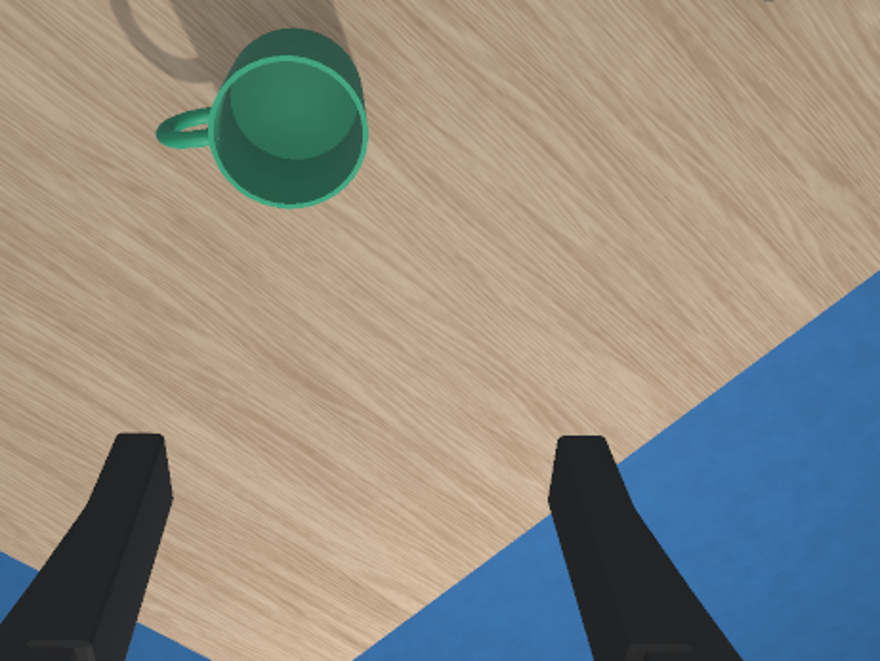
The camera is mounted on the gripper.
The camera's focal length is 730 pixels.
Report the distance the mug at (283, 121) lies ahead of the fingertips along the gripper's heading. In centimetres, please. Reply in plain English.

The axial distance from the jaws to the mug at (283, 121) is 36.9 centimetres.

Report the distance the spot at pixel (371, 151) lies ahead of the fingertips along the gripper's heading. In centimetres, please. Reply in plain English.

The axial distance from the jaws to the spot at pixel (371, 151) is 37.5 centimetres.

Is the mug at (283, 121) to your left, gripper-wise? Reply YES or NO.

YES

